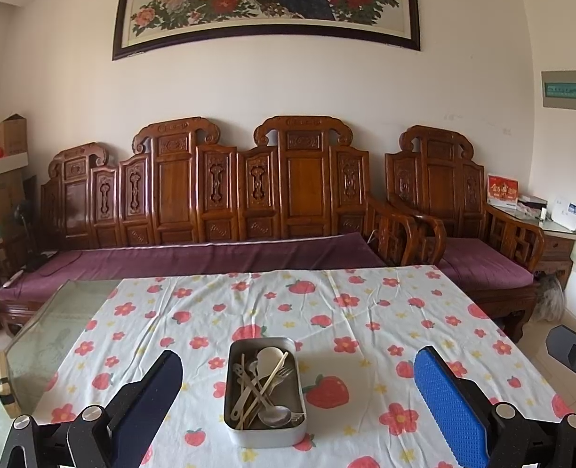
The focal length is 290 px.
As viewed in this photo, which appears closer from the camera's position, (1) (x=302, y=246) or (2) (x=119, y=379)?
(2) (x=119, y=379)

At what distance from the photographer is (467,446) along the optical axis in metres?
0.056

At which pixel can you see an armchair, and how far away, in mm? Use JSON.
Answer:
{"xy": [454, 228], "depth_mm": 1521}

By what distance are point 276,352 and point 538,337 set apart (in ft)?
5.356

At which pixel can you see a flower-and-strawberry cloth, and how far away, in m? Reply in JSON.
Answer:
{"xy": [346, 420], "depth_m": 0.384}

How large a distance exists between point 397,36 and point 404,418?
178.4cm

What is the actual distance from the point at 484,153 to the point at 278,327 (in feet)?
5.727

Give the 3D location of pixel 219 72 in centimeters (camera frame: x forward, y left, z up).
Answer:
(137.0, 37.2, 88.7)

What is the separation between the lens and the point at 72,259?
1.304 m

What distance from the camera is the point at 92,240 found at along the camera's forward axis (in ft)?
4.774

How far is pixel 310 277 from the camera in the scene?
86.0 cm

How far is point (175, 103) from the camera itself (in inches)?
55.26

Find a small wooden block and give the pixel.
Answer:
[6, 384]

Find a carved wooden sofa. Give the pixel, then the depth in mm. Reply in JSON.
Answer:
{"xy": [215, 213], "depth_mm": 1479}

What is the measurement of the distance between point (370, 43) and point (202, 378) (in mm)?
1725

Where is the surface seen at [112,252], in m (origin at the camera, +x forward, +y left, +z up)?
(1.368, 0.957, -0.073)

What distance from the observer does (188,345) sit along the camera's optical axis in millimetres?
564

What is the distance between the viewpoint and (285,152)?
1.470 meters

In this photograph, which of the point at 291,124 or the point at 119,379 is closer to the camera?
the point at 119,379

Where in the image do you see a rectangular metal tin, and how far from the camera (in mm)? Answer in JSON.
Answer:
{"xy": [264, 437], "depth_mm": 327}

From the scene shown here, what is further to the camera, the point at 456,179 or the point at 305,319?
the point at 456,179

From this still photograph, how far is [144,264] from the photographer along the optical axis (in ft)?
3.981
